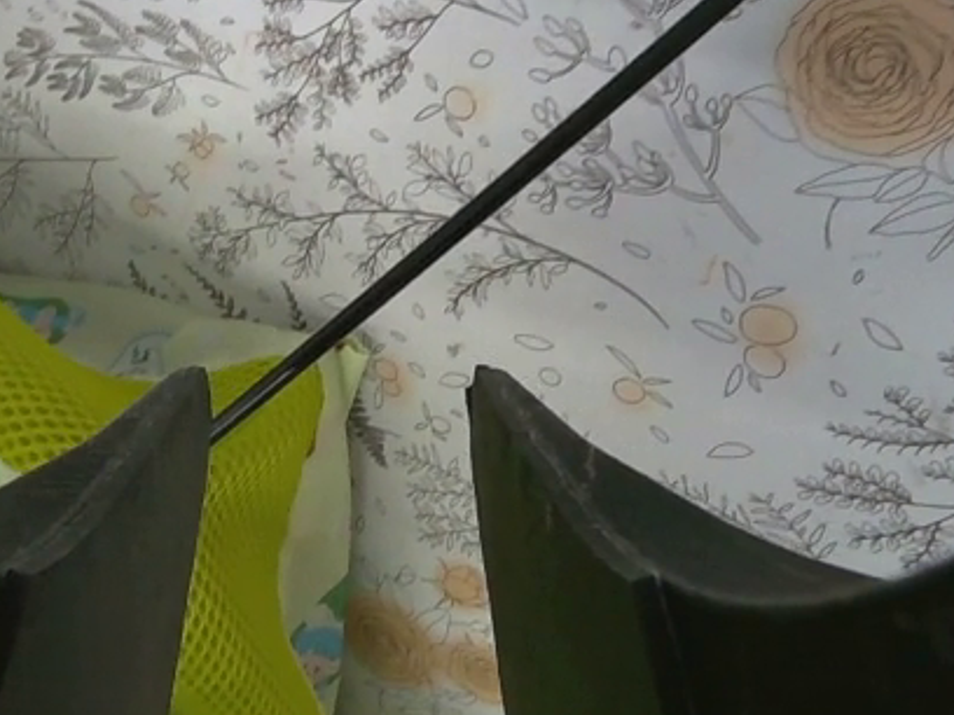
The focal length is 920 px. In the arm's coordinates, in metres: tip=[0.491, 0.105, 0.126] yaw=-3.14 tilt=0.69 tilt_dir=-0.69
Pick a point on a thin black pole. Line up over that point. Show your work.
Thin black pole: pixel (485, 206)
Spot straight below the gripper: (579, 185)
Gap right in the image ≈ -0.025 m
Gap up in the image ≈ -0.010 m
Image right, in the arm's axes = (cos(yaw), sin(yaw)) = (cos(-3.14), sin(-3.14)) = (-1.000, -0.002)
Image up, in the arm's axes = (-sin(yaw), cos(yaw)) = (0.002, -1.000)
Move = gap right × image right + gap up × image up = -0.025 × (-1.000, -0.002) + (-0.010) × (0.002, -1.000) = (0.025, 0.010) m
Goal = tip + move = (0.491, 0.105) + (0.025, 0.010) = (0.516, 0.115) m
Length of the move = √(0.025² + 0.010²) = 0.027 m
Lined up already (within 0.02 m)? 0.027 ≥ 0.02, so no
